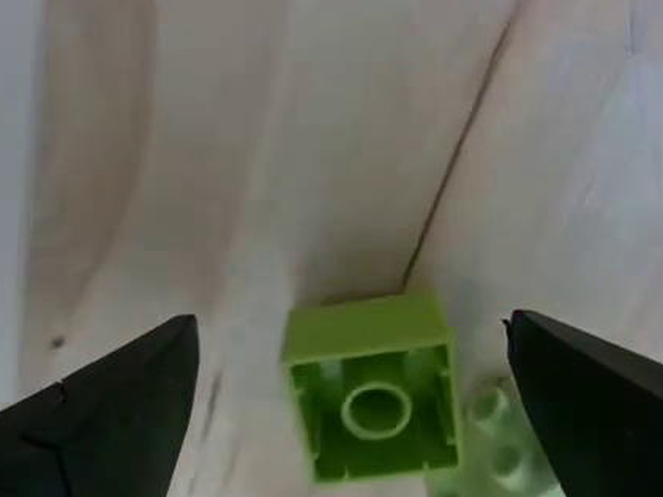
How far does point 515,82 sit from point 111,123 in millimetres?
79

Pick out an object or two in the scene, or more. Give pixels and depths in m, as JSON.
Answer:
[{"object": "light green brick", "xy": [371, 387], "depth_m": 0.097}]

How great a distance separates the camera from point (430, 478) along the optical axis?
0.11 metres

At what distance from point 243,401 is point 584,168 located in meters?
0.09

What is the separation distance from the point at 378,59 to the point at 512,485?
8.6cm

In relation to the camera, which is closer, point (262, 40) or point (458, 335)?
point (262, 40)

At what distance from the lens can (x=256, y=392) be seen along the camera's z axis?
0.12 meters

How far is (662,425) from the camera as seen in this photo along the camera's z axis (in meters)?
0.07

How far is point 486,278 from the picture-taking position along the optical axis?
0.11 meters

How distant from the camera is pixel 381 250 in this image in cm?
11.0

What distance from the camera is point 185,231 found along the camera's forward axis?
0.11 metres

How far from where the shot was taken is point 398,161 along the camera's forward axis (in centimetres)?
10.3

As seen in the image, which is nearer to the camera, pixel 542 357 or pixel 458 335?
pixel 542 357

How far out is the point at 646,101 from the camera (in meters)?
0.10

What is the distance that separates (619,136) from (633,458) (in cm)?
6.0

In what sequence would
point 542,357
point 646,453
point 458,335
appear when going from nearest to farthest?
point 646,453, point 542,357, point 458,335

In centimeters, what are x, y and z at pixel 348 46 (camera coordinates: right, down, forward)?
(0.3, -3.7, 9.6)

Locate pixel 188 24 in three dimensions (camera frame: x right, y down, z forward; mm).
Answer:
(-26, -41, 95)
